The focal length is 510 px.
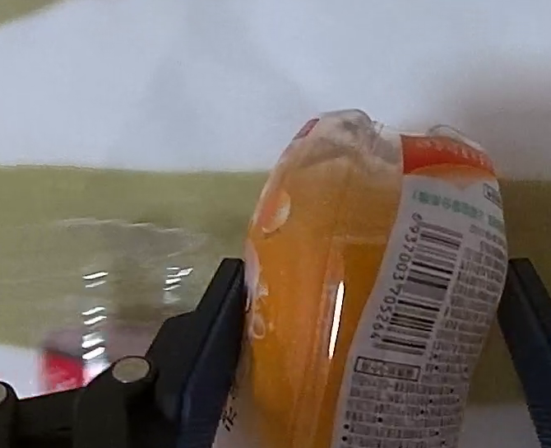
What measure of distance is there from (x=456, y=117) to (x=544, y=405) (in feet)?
0.269

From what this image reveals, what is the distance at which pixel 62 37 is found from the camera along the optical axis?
18.4cm

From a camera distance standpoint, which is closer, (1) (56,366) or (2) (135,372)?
(2) (135,372)

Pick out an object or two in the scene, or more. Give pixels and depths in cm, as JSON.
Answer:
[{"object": "orange-and-white labelled plastic cup", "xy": [372, 322], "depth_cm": 8.3}]

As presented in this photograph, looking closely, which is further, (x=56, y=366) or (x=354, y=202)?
(x=56, y=366)

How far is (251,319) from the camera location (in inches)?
3.78

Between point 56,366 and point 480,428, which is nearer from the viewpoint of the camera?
point 480,428

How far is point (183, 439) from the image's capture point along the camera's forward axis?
0.078 meters

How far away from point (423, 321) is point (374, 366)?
0.012m

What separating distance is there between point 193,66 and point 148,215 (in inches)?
2.00

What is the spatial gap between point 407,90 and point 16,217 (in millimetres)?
153

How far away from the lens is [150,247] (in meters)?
0.160

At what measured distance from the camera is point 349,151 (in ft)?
0.295

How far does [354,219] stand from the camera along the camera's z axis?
3.29 inches

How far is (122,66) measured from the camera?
171mm

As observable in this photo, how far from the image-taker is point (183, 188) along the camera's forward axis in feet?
0.518

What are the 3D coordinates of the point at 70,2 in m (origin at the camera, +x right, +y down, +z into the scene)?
(-0.090, -0.087, 0.185)

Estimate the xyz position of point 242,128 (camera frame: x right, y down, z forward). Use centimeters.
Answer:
(-1.1, -2.9, 15.5)
